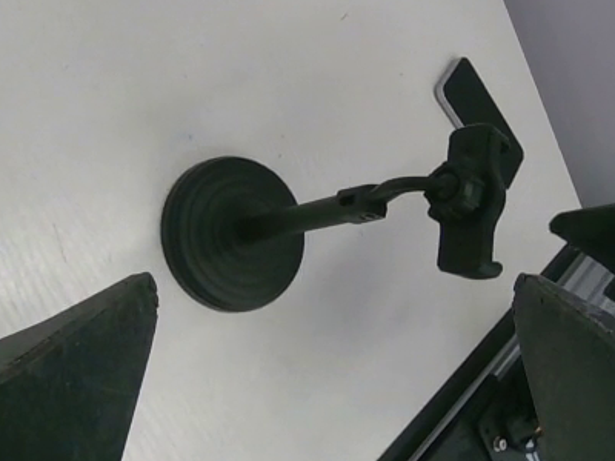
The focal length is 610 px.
Question: Compare the depth of the spot at (274, 83) and the phone near (472, 102). Which is farther?
Answer: The phone near (472, 102), I'd say.

Question: what depth is the spot at (614, 343) at
Give it in mm.
Answer: Roughly 95mm.

Question: From the camera, how far is the spot at (14, 288) in mm?
Answer: It's about 353mm away.

Question: Depth estimate for the spot at (157, 203), please. Give it in mm.
Answer: Roughly 412mm.

Question: Estimate the camera's range to the spot at (31, 363). Give it in mm.
Answer: 93mm from the camera.

Question: How long would a straight line from the spot at (614, 343) to the phone near (472, 102) be in mm?
Answer: About 579mm, straight-line.

Question: The spot at (555, 414) vs the spot at (143, 31), which is nearer the lens?
Answer: Closer: the spot at (555, 414)

Question: Report the point-to-point distance between the spot at (274, 83) and the spot at (14, 288). Give it in mm.
Answer: Close to 245mm.

